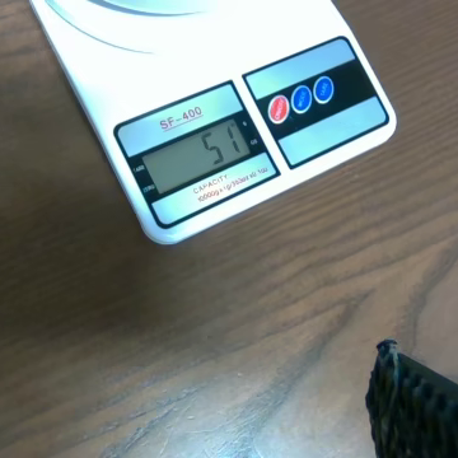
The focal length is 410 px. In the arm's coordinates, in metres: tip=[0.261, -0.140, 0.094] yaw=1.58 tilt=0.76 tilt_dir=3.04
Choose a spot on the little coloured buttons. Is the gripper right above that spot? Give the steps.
Little coloured buttons: at (300, 97)
Going straight down, the gripper lands at: (154, 366)
Error right in the image ≈ 0.071 m
Error up in the image ≈ 0.134 m
Image right, in the arm's axes = (cos(yaw), sin(yaw)) = (cos(1.58), sin(1.58)) = (-0.009, 1.000)
Image up, in the arm's axes = (-sin(yaw), cos(yaw)) = (-1.000, -0.009)
Move = error right × image right + error up × image up = 0.071 × (-0.009, 1.000) + 0.134 × (-1.000, -0.009) = (-0.135, 0.070) m
New position = tip + move = (0.261, -0.140) + (-0.135, 0.070) = (0.126, -0.070) m
Distance to move = √((-0.135)² + 0.070²) = 0.152 m
Lined up (within 0.02 m)? 0.152 ≥ 0.02, so no
